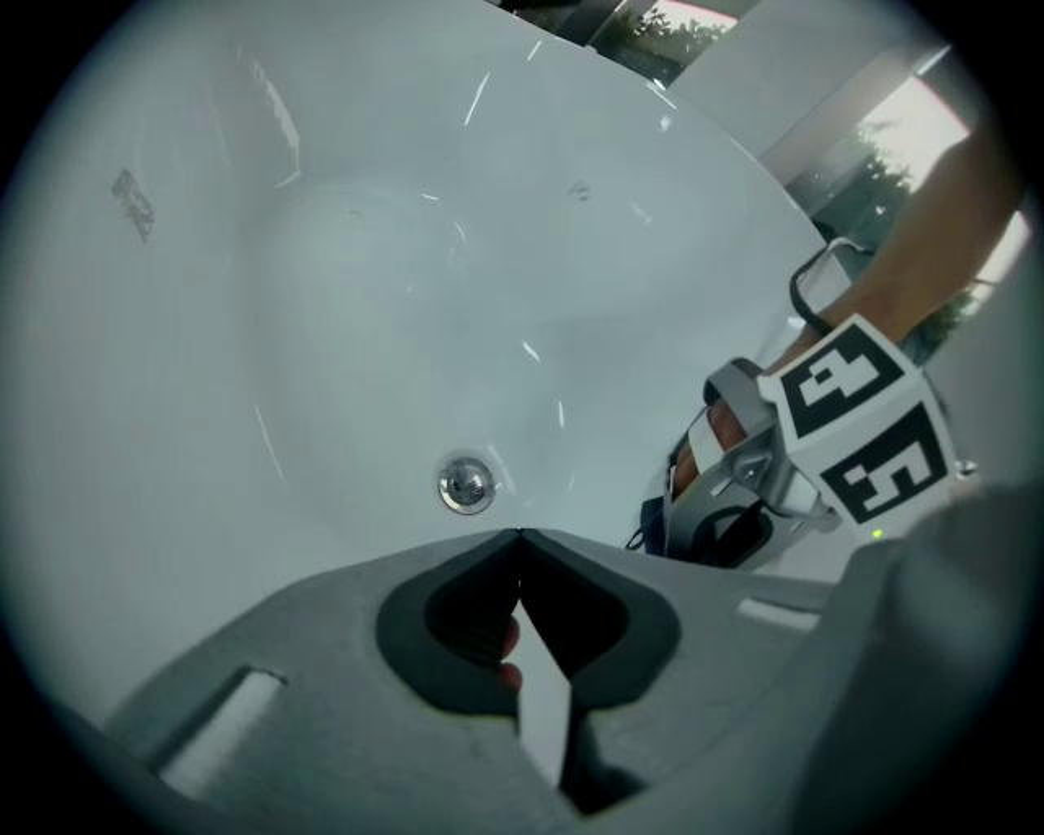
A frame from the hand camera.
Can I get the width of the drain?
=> About 7.4 centimeters.
